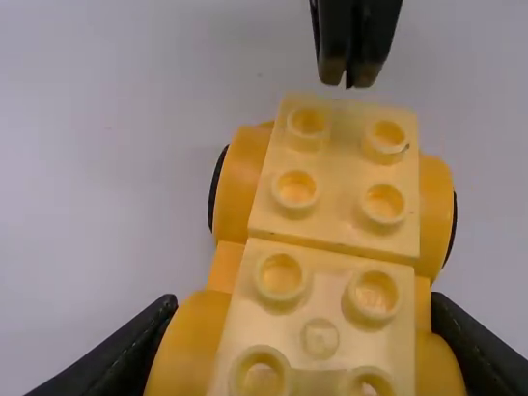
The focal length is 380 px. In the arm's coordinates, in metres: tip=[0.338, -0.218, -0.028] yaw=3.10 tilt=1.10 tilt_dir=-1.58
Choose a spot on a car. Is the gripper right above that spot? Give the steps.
Car: at (335, 249)
Where the gripper would land: (295, 316)
Offset right in the picture ≈ 0.009 m
Offset up in the picture ≈ 0.002 m
Picture right, in the arm's axes = (cos(yaw), sin(yaw)) = (cos(3.10), sin(3.10)) = (-0.999, 0.042)
Picture up, in the arm's axes = (-sin(yaw), cos(yaw)) = (-0.042, -0.999)
Move = offset right × picture right + offset up × picture up = 0.009 × (-0.999, 0.042) + 0.002 × (-0.042, -0.999) = (-0.009, -0.002) m
Goal = tip + move = (0.338, -0.218) + (-0.009, -0.002) = (0.329, -0.220) m
Length of the move = √((-0.009)² + (-0.002)²) = 0.009 m
Lined up (within 0.02 m)? 0.009 < 0.02, so yes
